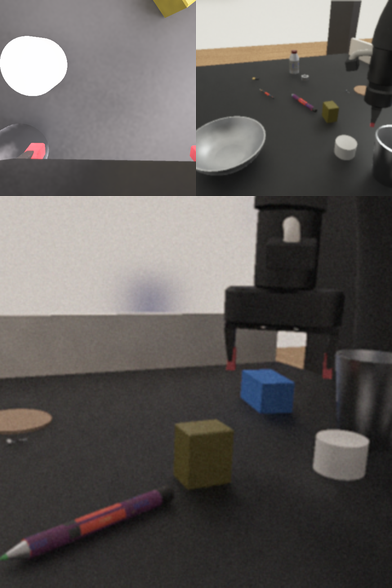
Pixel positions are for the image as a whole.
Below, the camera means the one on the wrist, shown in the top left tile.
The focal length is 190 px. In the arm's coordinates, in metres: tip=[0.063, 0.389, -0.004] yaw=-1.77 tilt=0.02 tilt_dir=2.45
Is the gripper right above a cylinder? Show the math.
Cylinder: at (32, 65)
Spot straight below the gripper: (112, 109)
Gap right in the picture: about -0.070 m
Gap up in the picture: about 0.050 m
Picture right, in the arm's axes = (cos(yaw), sin(yaw)) = (cos(-1.77), sin(-1.77)) = (-0.198, -0.980)
Picture up, in the arm's axes = (-sin(yaw), cos(yaw)) = (0.980, -0.198)
Move = gap right * picture right + gap up * picture up = -0.070 * (-0.198, -0.980) + 0.050 * (0.980, -0.198) = (0.063, 0.059) m
Target = tip + move = (0.063, 0.389) + (0.063, 0.059) = (0.126, 0.448) m
Length of the move = sqrt(0.063^2 + 0.059^2) = 0.086 m
Lined up (within 0.02 m)? 0.086 >= 0.02, so no
